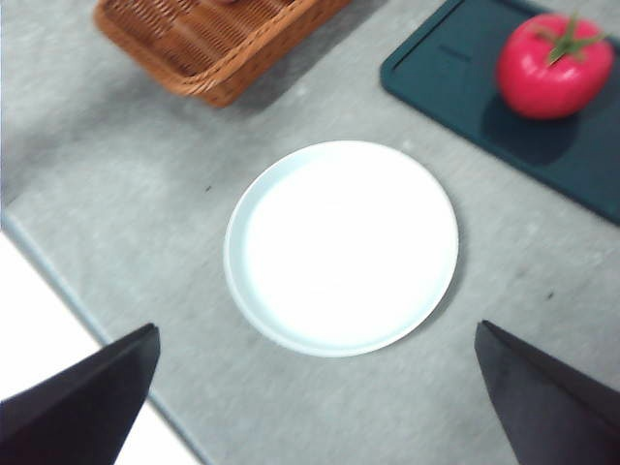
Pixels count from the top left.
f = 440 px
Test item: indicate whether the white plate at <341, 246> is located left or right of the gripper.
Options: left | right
right
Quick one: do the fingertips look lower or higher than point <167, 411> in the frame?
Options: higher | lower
higher
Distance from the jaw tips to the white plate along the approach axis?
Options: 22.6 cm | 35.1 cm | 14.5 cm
22.6 cm
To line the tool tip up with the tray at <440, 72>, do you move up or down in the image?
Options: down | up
up
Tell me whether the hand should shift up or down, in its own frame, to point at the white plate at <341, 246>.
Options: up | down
down
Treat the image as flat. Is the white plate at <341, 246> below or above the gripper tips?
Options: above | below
above
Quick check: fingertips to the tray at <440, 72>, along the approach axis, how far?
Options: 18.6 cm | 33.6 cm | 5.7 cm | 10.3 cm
33.6 cm
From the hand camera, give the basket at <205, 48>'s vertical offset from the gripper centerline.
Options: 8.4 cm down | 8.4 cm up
8.4 cm up
